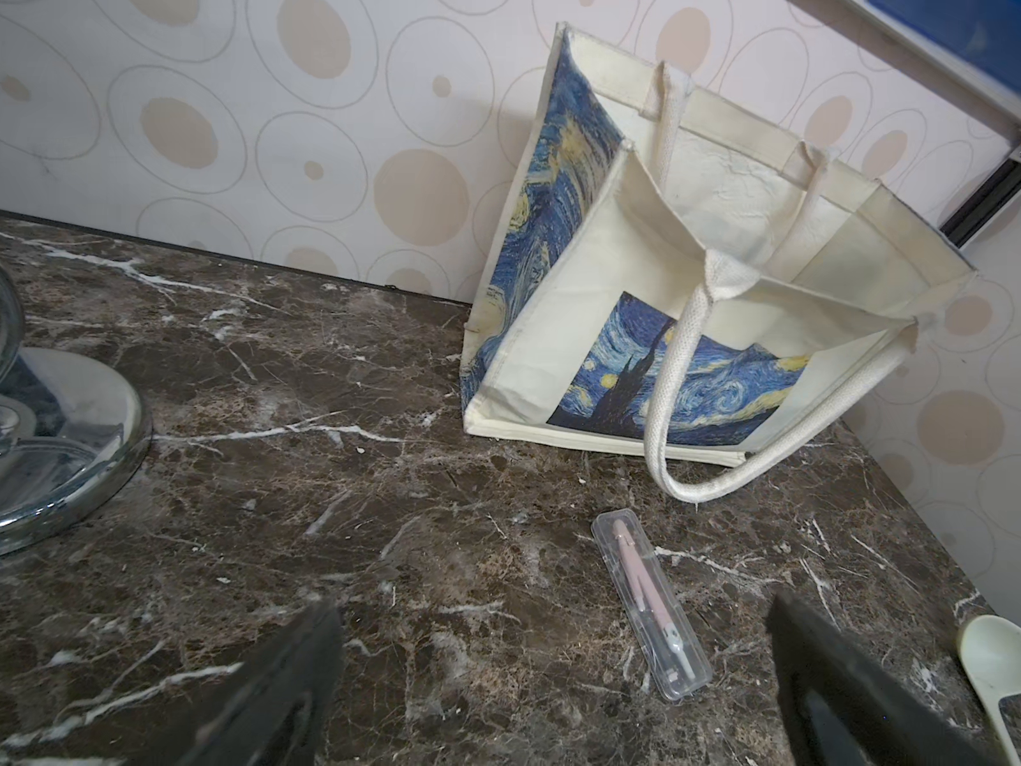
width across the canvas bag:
12.9 in
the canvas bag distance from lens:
9.1 in
